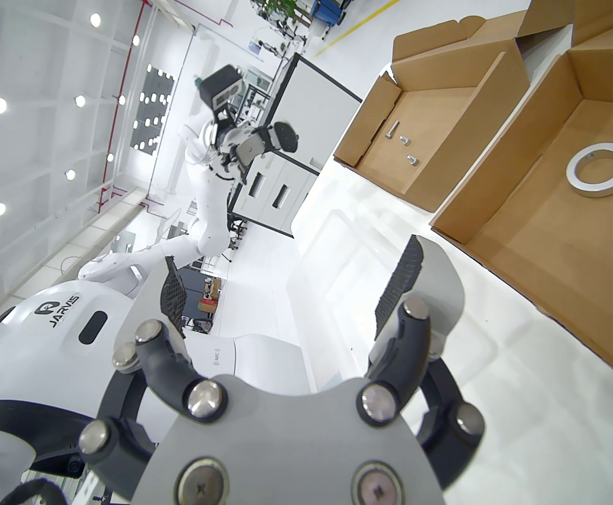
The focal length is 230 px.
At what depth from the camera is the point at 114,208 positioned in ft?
17.005

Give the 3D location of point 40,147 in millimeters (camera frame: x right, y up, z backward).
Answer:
(-4154, 1629, -3553)

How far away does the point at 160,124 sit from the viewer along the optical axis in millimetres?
5056

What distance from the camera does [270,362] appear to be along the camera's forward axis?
47.8 cm

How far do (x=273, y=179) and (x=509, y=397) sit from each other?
3.659ft

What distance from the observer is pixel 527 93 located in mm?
266

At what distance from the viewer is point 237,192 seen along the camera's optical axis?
3.725 feet

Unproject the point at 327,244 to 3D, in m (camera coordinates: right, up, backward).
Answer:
(0.066, 0.001, -0.456)

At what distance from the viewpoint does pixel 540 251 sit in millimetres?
210

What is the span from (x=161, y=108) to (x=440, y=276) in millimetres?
6444

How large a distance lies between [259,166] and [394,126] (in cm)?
71.9

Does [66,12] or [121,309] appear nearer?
[121,309]

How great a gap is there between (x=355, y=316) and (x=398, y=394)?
1.242 feet

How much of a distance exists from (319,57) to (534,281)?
17.353 feet

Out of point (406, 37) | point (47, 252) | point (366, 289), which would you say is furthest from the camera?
point (47, 252)

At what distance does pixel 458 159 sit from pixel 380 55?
2578 mm

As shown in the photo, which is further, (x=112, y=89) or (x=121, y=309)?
(x=112, y=89)

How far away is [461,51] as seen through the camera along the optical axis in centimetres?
31.2

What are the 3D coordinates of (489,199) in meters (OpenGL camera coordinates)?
(0.229, 0.053, -0.252)

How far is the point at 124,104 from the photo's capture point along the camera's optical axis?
4738 millimetres

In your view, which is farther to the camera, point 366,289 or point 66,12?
point 66,12

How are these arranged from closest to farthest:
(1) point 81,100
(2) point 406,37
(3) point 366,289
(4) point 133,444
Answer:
1. (4) point 133,444
2. (3) point 366,289
3. (2) point 406,37
4. (1) point 81,100

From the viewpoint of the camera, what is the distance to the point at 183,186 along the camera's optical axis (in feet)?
18.000
